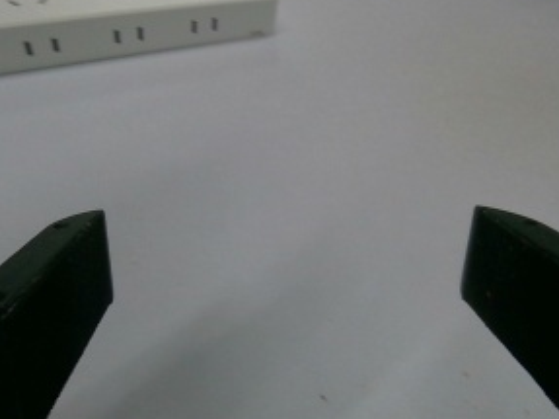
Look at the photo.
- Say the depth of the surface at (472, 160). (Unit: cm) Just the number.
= 22.1
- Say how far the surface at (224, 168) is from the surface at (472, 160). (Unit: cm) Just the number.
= 12.6
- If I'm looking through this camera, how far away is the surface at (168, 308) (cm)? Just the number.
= 14.0
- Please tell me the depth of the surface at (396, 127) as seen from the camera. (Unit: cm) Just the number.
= 22.8
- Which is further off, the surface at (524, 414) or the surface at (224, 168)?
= surface at (224, 168)
